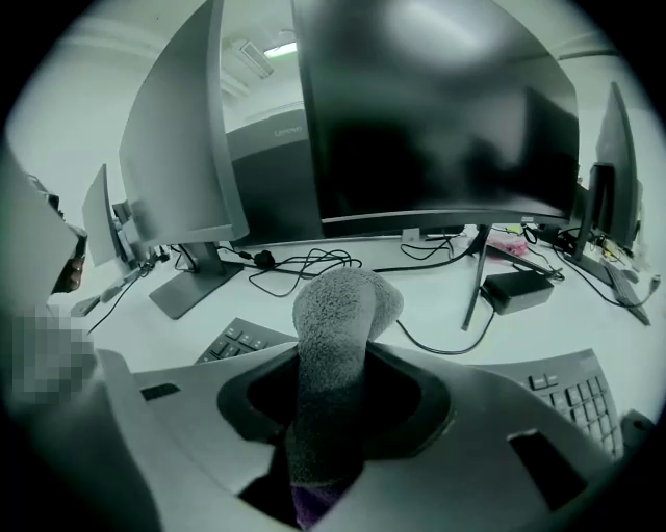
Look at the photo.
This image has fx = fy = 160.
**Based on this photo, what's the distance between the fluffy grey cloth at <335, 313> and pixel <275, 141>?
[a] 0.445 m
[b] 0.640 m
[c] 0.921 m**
b

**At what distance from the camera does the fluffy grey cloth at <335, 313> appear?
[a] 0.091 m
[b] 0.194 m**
a

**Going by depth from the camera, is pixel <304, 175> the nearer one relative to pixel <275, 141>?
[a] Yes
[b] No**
a

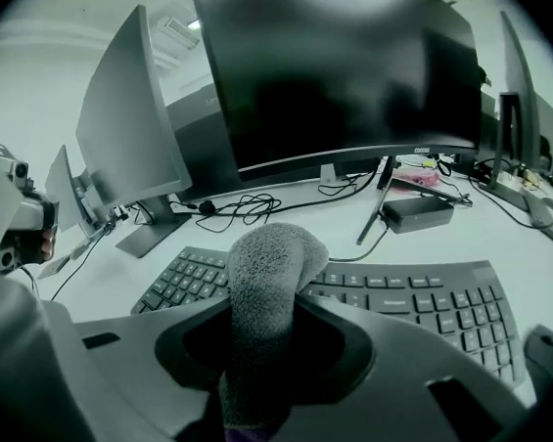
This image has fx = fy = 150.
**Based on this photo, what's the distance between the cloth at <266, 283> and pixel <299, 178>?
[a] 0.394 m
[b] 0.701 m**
a

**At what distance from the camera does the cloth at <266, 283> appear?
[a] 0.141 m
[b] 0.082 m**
b

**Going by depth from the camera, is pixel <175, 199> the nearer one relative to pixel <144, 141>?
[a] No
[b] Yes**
a

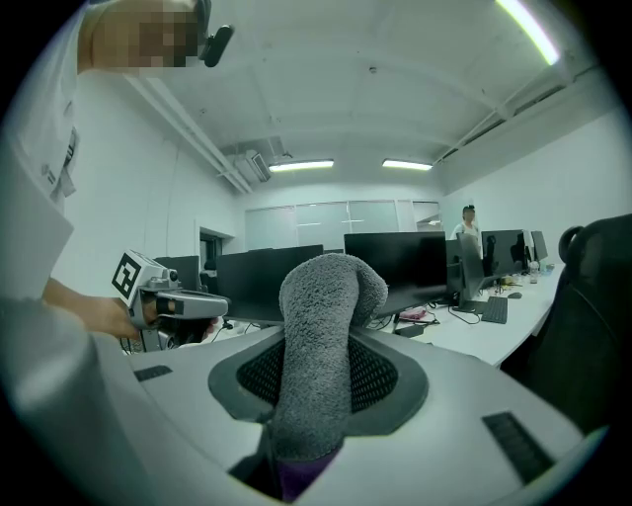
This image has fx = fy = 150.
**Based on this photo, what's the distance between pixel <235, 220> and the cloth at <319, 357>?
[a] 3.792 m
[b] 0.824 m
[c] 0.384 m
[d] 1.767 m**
a

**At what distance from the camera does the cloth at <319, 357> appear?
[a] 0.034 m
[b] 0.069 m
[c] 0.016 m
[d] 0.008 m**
b

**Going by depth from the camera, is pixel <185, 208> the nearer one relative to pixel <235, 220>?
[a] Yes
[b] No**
a

